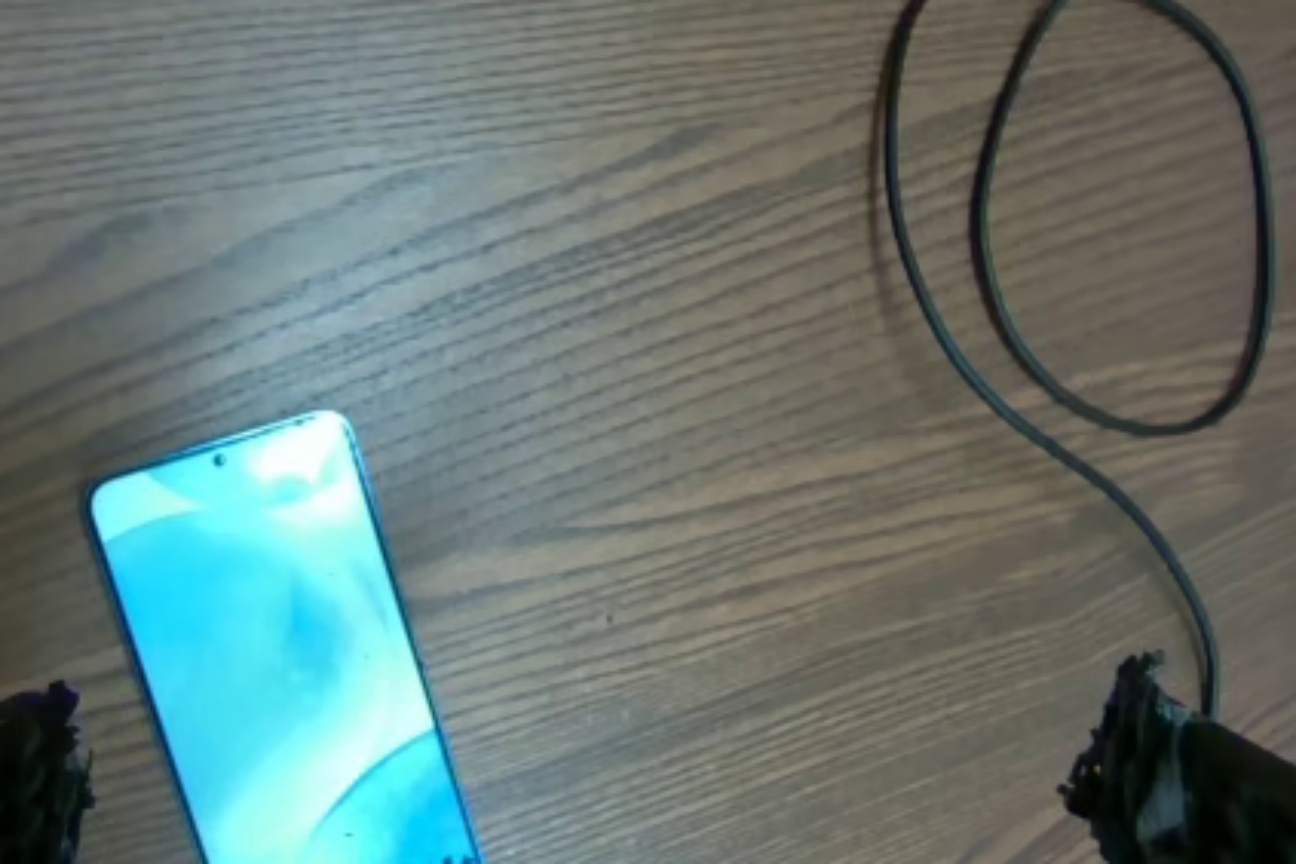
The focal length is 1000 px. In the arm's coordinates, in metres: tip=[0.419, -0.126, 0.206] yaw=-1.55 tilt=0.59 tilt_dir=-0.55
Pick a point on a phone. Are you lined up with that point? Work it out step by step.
Phone: at (237, 534)
Spot straight below the gripper: (312, 538)
Gap right in the image ≈ -0.021 m
Gap up in the image ≈ 0.001 m
Image right, in the arm's axes = (cos(yaw), sin(yaw)) = (cos(-1.55), sin(-1.55)) = (0.021, -1.000)
Image up, in the arm's axes = (-sin(yaw), cos(yaw)) = (1.000, 0.021)
Move = gap right × image right + gap up × image up = -0.021 × (0.021, -1.000) + 0.001 × (1.000, 0.021) = (0.001, 0.021) m
New position = tip + move = (0.419, -0.126) + (0.001, 0.021) = (0.420, -0.105) m
Distance to move = √(0.001² + 0.021²) = 0.021 m
Lined up (within 0.02 m)? 0.021 ≥ 0.02, so no
